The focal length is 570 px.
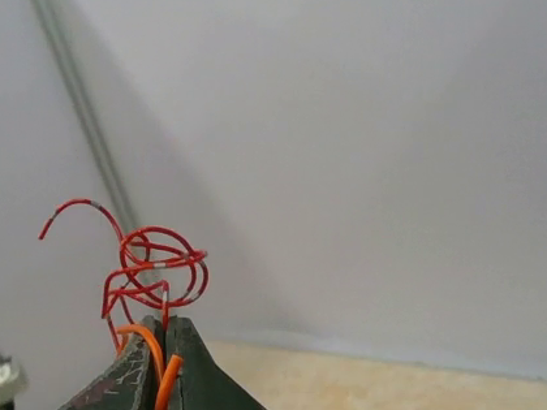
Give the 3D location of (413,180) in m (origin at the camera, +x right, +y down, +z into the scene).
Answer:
(0.185, -0.032, 0.806)

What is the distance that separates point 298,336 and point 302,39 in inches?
20.37

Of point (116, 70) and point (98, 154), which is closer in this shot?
point (116, 70)

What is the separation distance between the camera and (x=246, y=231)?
1.006 meters

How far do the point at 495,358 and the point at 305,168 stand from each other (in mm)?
386

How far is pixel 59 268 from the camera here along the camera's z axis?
1.016 meters

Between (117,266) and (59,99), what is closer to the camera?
(59,99)

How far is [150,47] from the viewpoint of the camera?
0.958m

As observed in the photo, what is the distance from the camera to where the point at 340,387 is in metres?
0.879

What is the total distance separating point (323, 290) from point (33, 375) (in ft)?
1.776

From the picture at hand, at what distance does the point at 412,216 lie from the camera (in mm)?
829

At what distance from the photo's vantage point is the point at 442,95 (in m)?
0.745

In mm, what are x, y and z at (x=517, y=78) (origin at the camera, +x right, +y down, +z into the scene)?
(271, -140, 696)

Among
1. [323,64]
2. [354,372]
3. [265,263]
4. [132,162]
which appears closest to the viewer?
[323,64]

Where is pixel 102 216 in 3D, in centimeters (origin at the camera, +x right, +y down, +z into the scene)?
(-34.8, 2.3, 111.0)

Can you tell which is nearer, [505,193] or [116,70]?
[505,193]

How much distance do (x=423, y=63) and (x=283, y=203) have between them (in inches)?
12.25

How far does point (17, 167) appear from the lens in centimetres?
96.7

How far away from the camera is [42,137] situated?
3.321 ft

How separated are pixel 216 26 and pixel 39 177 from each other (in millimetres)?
427

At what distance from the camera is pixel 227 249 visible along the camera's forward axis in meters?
1.050

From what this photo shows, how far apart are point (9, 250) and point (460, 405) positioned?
29.76 inches

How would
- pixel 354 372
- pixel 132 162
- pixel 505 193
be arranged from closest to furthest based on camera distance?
pixel 505 193
pixel 354 372
pixel 132 162
